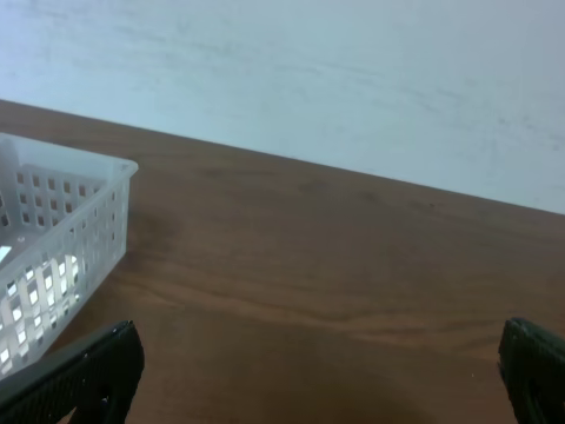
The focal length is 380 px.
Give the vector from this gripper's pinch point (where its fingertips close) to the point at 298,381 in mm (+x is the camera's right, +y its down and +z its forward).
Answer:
(5, 89, 185)

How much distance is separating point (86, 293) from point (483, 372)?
331mm

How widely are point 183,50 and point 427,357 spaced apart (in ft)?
1.662

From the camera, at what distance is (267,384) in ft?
0.901

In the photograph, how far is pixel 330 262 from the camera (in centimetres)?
40.7

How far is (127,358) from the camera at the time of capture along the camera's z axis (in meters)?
0.094

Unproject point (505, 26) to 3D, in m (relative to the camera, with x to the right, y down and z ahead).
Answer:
(0.301, -0.251, 0.487)

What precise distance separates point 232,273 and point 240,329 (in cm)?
6.8

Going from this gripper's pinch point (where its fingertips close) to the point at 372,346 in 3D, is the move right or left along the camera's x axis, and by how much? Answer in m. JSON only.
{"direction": "right", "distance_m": 0.069}

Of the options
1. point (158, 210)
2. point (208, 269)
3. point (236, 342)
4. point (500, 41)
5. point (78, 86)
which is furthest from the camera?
point (78, 86)

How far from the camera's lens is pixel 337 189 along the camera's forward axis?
1.825ft

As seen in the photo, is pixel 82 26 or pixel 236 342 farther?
pixel 82 26

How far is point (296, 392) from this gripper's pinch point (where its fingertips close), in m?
0.201

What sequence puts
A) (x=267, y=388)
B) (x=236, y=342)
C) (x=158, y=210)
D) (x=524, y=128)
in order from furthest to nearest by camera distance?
(x=524, y=128), (x=158, y=210), (x=236, y=342), (x=267, y=388)

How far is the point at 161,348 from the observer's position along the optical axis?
288 millimetres

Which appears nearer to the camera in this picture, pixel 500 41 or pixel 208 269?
pixel 208 269

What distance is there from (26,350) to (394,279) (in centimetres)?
31.7

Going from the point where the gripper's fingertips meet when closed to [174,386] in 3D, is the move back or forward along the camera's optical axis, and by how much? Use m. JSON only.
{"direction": "forward", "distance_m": 0.169}

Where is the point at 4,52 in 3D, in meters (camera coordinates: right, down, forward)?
(-0.410, -0.237, 0.595)

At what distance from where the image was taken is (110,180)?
0.333 m

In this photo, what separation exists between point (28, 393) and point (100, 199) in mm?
250

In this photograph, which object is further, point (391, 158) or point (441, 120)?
point (391, 158)

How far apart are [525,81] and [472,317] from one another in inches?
14.42

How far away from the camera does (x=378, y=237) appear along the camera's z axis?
463 mm

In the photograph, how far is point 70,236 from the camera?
26.8 cm

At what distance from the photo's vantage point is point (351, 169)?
617 millimetres

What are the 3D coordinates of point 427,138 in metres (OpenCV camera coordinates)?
(0.227, -0.115, 0.576)
